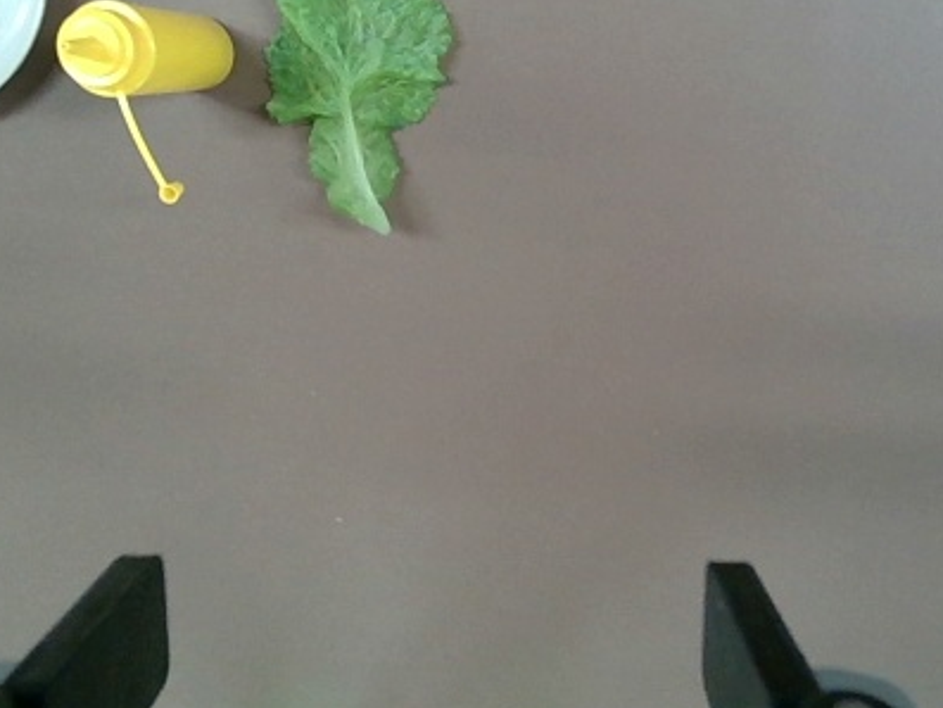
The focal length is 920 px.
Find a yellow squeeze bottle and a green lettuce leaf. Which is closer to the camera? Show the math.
Yellow squeeze bottle: pixel (122, 48), depth: about 44.7 cm
Green lettuce leaf: pixel (359, 48), depth: about 57.3 cm
Depths: 44.7 < 57.3
Answer: yellow squeeze bottle
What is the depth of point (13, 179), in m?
0.61
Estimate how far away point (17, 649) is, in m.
0.69
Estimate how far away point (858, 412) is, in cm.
63.0
